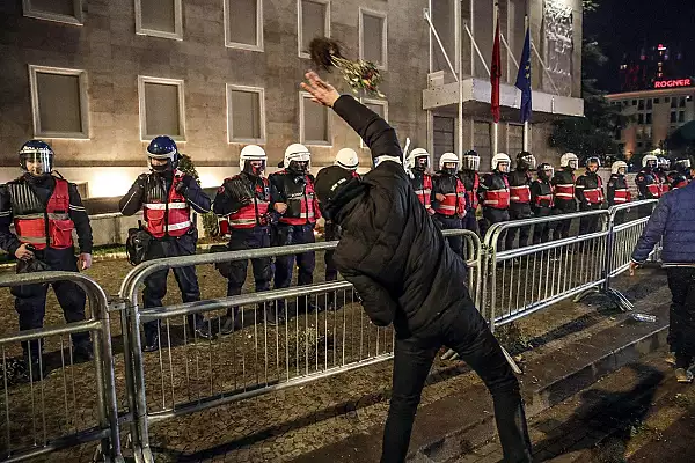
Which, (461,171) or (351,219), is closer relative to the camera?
(351,219)

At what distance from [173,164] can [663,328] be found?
5.68 m

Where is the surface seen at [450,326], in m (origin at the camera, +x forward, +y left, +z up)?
(2.72, -0.54, -0.51)

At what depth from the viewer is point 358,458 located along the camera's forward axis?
3285mm

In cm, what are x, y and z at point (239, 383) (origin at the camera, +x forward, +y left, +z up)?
(432, 91, -128)

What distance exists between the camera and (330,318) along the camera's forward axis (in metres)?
6.01

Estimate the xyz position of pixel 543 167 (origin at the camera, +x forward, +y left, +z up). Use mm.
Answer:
(10805, -4133, 1353)

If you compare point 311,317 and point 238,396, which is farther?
point 311,317

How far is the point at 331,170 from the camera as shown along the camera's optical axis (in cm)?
245

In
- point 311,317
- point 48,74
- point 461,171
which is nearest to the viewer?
point 311,317

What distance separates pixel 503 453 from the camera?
321 cm

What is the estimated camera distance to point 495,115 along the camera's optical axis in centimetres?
1571

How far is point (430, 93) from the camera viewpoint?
65.0 feet

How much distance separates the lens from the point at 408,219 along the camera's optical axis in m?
2.55

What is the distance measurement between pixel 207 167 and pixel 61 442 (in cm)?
1301

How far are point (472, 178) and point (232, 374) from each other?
6.83m

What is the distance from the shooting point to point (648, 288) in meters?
7.70

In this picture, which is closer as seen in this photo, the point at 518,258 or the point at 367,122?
the point at 367,122

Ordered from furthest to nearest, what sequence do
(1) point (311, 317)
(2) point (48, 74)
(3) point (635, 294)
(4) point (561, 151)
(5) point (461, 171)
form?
(4) point (561, 151)
(2) point (48, 74)
(5) point (461, 171)
(3) point (635, 294)
(1) point (311, 317)

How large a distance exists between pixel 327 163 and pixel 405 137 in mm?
3712

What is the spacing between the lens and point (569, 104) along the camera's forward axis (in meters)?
23.1

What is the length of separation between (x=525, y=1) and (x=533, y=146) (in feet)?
22.1

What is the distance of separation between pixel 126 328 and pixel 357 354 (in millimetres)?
2342
